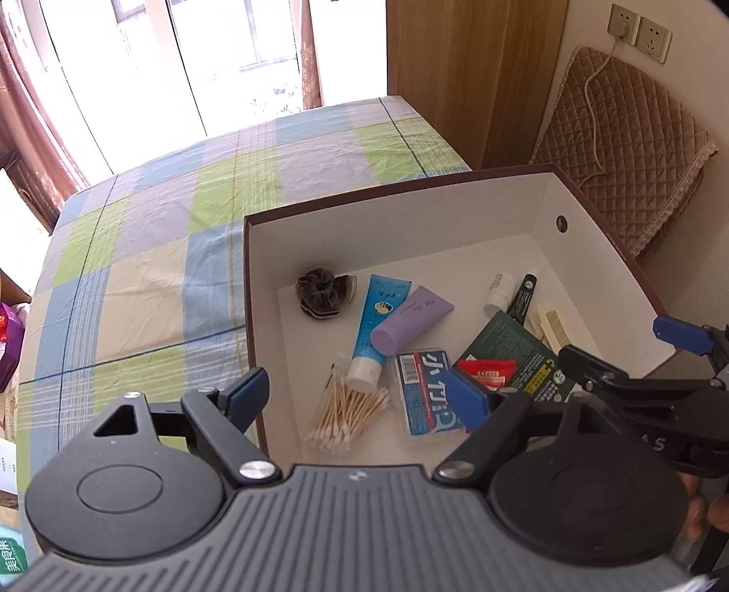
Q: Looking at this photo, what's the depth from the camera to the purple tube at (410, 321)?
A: 30.8 cm
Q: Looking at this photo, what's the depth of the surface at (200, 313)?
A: 38.0 cm
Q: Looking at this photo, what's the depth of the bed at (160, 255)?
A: 43.5 cm
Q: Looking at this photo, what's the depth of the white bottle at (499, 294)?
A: 34.0 cm
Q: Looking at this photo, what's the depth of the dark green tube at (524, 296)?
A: 35.0 cm
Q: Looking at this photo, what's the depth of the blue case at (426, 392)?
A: 27.7 cm
